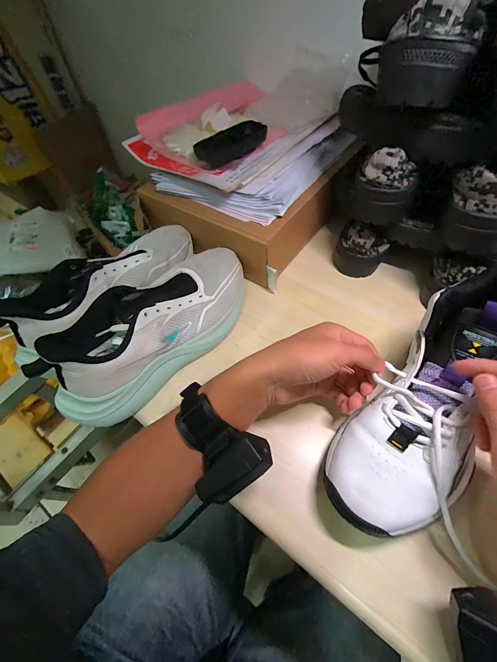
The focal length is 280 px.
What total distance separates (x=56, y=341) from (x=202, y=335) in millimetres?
153

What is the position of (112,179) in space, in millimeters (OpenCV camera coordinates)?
(-319, -356, 667)

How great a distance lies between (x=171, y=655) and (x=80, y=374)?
0.384 m

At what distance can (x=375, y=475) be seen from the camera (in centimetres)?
23.9

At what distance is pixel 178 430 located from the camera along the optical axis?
26.2cm

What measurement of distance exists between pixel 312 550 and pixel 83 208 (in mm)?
1185

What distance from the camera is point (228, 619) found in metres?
0.414

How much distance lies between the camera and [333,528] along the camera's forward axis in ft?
0.871

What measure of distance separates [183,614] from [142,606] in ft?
0.188

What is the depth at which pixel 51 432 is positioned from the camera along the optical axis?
656 mm

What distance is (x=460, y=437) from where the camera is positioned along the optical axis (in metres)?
0.240

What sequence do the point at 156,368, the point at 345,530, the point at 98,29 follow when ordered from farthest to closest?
1. the point at 98,29
2. the point at 156,368
3. the point at 345,530

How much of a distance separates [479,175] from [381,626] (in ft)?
1.318

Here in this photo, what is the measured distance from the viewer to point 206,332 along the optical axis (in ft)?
1.178

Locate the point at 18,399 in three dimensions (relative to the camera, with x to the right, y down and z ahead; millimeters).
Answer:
(-388, 116, 477)

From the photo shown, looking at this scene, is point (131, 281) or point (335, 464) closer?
point (335, 464)

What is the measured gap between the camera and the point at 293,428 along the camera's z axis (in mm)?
316

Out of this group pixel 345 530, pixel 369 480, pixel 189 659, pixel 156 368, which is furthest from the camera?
pixel 189 659

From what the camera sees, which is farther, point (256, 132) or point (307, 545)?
point (256, 132)

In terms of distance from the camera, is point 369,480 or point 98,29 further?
point 98,29

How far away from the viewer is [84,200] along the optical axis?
1024 mm

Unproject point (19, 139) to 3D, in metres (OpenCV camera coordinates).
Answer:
(-0.696, -0.580, 0.858)

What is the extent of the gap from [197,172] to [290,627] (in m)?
0.674
